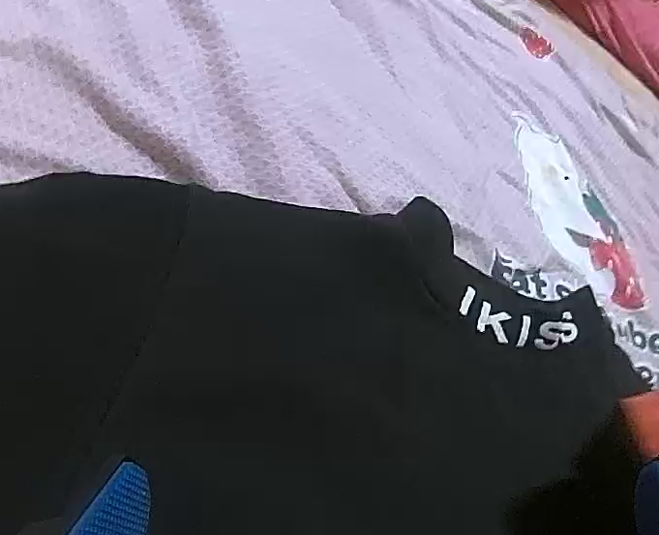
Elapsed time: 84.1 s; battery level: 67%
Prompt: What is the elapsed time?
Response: The elapsed time is 84.1 s.

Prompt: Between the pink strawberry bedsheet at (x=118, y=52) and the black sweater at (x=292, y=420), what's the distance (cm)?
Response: about 17 cm

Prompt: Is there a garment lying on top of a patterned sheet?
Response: Yes, a garment is lying on a patterned sheet.

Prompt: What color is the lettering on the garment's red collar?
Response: The collar is black, with white lettering

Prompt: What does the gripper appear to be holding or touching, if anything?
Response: Nothing clearly visible in its grip

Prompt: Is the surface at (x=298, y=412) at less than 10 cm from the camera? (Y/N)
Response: N

